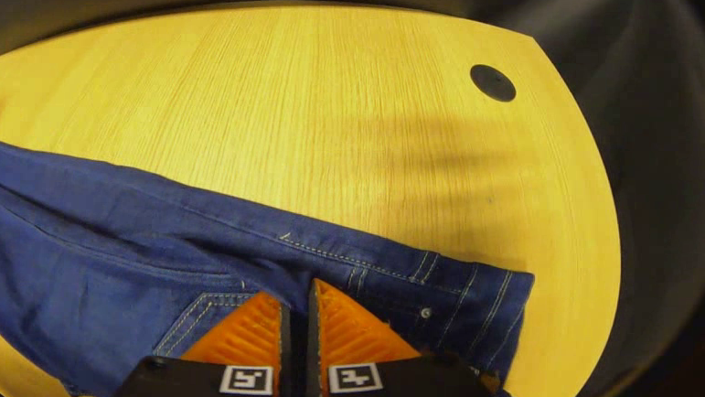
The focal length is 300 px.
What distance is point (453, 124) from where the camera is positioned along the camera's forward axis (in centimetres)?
24.0

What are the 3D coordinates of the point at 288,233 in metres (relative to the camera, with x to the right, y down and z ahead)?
(-0.037, 0.024, 0.169)

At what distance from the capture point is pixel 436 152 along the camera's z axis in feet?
0.742

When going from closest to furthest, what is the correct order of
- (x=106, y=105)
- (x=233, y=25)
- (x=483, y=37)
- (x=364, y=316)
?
(x=364, y=316)
(x=106, y=105)
(x=233, y=25)
(x=483, y=37)

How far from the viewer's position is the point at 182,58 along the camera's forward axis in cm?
23.3

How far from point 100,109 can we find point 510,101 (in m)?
0.423

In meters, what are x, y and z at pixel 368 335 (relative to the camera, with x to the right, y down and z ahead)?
(0.008, 0.059, 0.102)

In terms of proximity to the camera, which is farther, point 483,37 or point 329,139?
point 483,37

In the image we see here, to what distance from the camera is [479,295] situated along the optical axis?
16.7 cm

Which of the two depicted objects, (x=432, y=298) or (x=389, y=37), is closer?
(x=432, y=298)

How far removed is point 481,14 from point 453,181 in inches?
12.29

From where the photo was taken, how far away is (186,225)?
6.29 inches

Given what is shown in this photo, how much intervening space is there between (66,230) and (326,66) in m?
0.275

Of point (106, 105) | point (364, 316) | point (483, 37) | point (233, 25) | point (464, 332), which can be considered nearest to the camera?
point (364, 316)

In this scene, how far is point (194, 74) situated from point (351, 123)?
0.161m

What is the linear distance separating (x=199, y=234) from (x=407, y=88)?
0.219m

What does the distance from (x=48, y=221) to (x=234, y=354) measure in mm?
194

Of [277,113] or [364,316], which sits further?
[277,113]

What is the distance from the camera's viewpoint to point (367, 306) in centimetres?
15.9

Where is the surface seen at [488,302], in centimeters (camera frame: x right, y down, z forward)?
(9.1, 7.7, 16.6)

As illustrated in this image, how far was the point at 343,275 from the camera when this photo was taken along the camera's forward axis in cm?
16.3

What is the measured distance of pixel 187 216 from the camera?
16.3 cm

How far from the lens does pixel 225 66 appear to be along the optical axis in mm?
235
